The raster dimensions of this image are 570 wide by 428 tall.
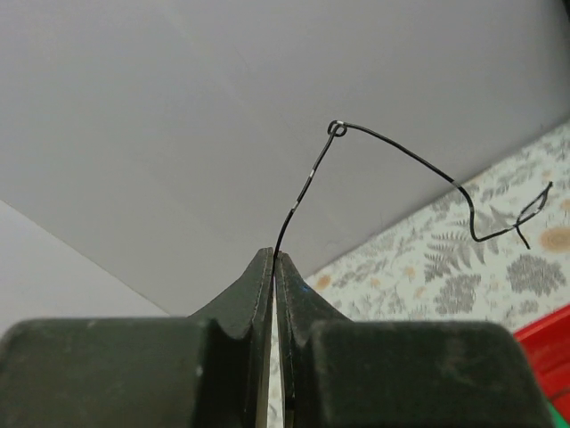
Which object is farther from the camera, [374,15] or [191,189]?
[191,189]

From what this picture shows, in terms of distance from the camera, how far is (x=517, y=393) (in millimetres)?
30

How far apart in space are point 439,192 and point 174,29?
19.05 inches

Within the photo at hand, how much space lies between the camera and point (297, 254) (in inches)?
25.48

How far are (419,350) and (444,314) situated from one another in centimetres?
49.2

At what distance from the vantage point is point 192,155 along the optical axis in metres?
0.524

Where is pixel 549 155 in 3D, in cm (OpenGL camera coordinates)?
(41.4, 9.4, -52.6)

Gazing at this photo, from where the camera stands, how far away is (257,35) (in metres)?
0.447

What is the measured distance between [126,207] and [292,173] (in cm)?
27.2

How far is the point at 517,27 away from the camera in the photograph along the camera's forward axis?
472 mm

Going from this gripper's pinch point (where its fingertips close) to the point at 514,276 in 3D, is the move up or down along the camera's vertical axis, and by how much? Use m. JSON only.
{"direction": "down", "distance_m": 0.058}

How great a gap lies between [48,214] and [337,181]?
1.533ft

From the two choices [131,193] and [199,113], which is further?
[131,193]

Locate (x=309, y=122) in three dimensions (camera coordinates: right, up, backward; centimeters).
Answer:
(4.6, 13.9, -51.4)

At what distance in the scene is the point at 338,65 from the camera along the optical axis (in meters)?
0.476

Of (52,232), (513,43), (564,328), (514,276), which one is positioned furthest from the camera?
(52,232)

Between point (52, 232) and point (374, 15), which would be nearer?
point (374, 15)

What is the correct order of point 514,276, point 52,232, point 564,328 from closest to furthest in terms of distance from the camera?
point 564,328 → point 514,276 → point 52,232

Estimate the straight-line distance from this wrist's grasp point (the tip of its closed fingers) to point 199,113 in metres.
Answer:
0.395

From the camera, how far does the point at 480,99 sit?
52.1 cm

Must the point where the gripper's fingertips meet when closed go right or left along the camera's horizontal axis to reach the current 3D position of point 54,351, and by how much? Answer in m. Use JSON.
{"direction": "left", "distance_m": 0.019}

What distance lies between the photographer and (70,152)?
1.647 ft

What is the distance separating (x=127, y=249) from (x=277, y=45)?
1.347 feet

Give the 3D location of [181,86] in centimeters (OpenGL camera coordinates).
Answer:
(-13.1, 17.7, -47.0)

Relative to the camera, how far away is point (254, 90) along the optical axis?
0.482m

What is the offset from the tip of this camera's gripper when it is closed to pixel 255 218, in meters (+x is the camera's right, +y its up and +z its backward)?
(-0.037, 0.015, -0.446)

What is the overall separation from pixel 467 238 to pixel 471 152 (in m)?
0.150
